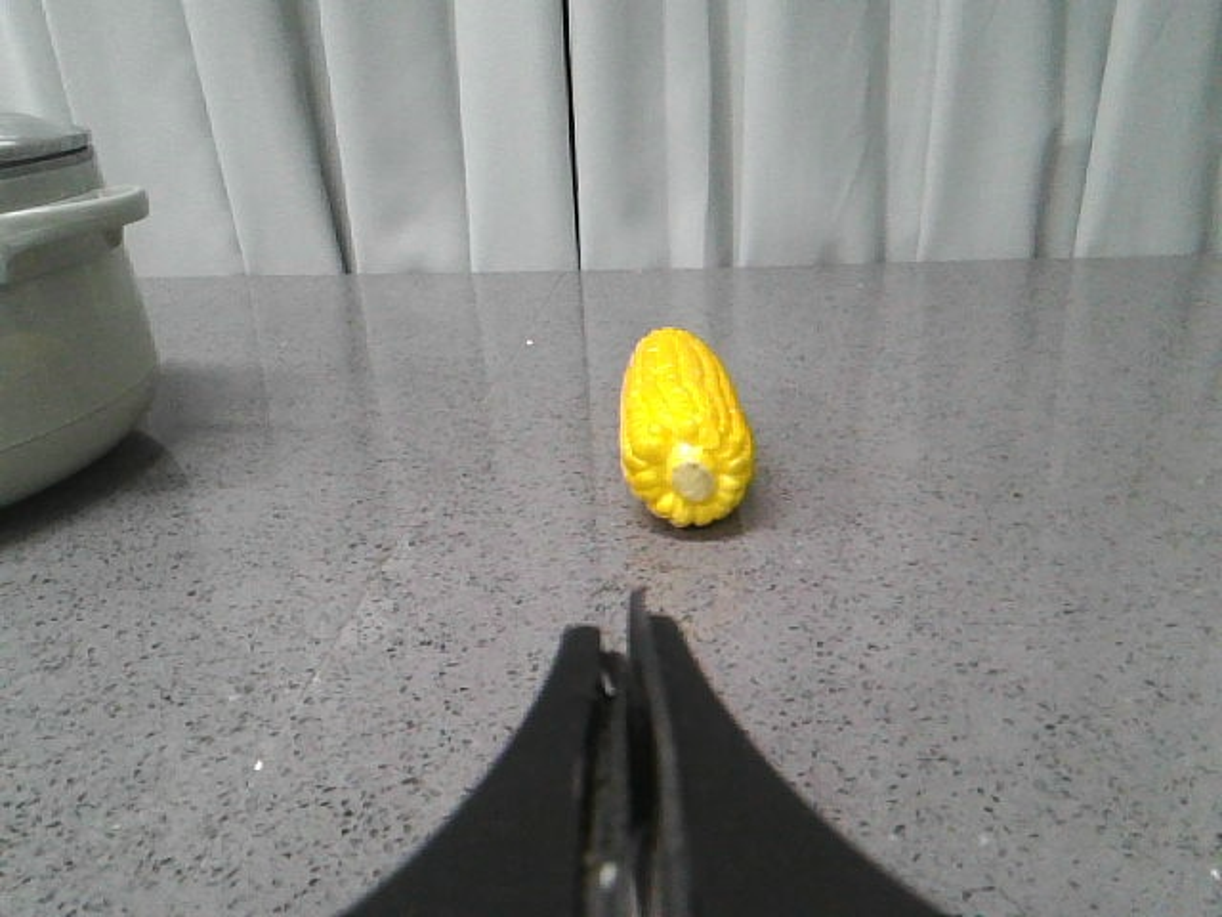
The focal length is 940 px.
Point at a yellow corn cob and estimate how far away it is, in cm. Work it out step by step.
Location: (684, 434)
Opposite edges: (621, 427), (749, 427)
Size in pixels = 749 − 621 = 128 px
True size ≈ 4.8 cm
Distance = focal length × true size / size in pixels = 940 × 4.8 / 128 = 35.2 cm
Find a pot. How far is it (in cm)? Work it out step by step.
Location: (79, 358)
Opposite edges: (78, 128), (78, 469)
Size in pixels = 469 − 128 = 341 px
True size ≈ 14.1 cm
Distance = focal length × true size / size in pixels = 940 × 14.1 / 341 = 38.9 cm
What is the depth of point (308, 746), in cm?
25.5
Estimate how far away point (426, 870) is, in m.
0.067
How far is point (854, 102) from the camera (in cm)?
70.1
